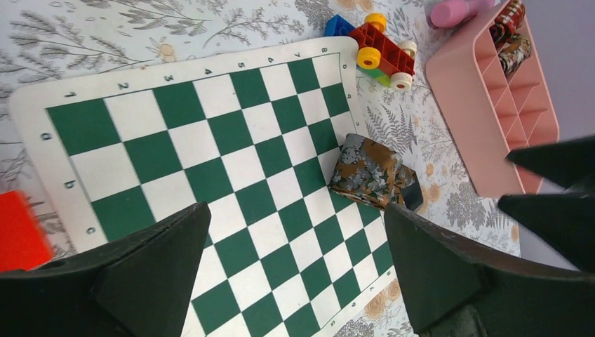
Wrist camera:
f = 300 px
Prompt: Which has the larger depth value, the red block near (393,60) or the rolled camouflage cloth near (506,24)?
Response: rolled camouflage cloth

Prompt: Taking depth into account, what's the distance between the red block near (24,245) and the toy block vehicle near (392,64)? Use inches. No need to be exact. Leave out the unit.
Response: 16

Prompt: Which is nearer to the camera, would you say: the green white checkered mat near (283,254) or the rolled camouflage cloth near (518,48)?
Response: green white checkered mat

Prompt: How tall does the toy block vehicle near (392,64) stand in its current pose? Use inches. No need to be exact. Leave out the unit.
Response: 2

